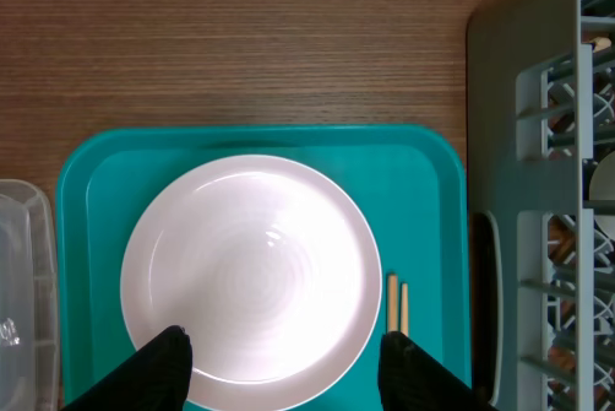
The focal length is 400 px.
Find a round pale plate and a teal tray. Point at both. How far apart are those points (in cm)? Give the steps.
Round pale plate: at (251, 265), depth: about 29.8 cm
Teal tray: at (392, 163), depth: about 31.5 cm
Offset across the image: about 13.5 cm
Depth offset = 31.5 - 29.8 = 1.7 cm
Total distance = sqrt(offset across the image^2 + depth offset^2) = sqrt(13.5^2 + 1.7^2) = 13.6 cm
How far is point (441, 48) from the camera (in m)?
0.323
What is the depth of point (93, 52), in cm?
29.1
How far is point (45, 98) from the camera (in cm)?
28.7
